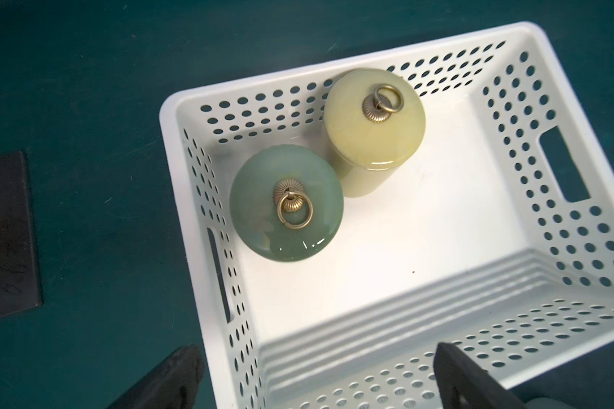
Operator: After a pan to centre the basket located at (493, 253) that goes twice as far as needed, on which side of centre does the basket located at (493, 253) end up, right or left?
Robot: left
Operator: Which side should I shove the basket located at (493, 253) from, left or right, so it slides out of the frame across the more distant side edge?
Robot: right
